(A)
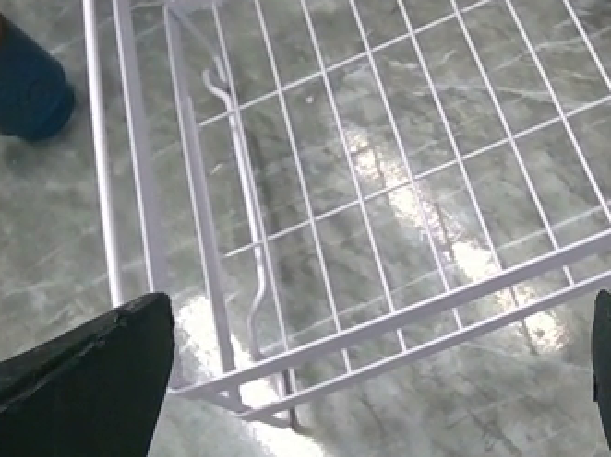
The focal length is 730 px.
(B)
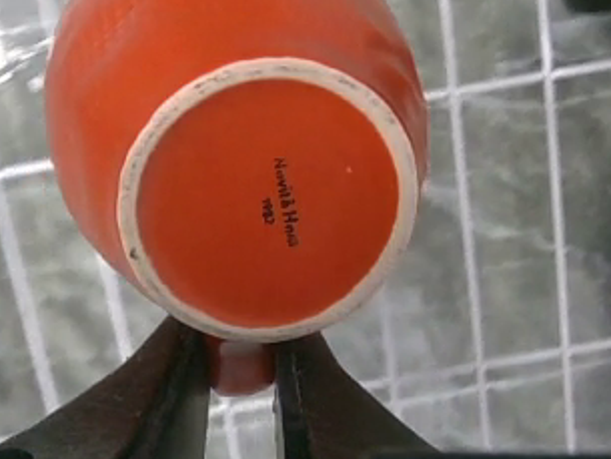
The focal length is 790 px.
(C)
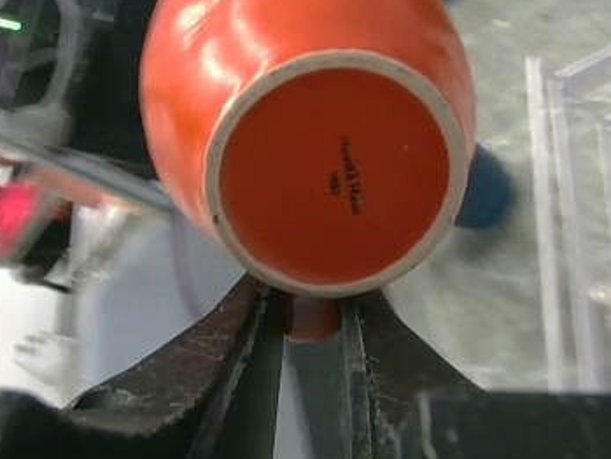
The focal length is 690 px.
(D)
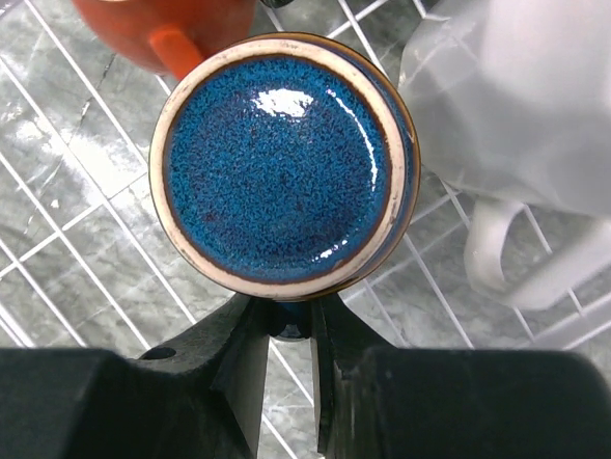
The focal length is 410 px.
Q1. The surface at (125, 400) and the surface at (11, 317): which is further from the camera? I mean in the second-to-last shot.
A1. surface at (11, 317)

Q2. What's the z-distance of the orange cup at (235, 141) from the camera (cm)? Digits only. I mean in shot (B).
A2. 9.4

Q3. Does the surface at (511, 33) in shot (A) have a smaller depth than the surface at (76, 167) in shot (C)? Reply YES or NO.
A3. YES.

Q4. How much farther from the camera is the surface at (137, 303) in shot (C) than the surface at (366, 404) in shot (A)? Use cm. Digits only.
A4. 61.8

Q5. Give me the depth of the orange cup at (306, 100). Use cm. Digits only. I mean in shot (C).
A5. 9.3

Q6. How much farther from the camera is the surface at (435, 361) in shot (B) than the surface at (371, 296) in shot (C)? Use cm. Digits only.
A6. 17.7

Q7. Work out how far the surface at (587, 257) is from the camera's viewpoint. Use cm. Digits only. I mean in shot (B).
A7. 28.1

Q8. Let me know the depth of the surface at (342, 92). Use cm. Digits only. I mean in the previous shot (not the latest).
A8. 9.3

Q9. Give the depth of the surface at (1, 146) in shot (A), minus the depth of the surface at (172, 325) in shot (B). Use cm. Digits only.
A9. 41.5

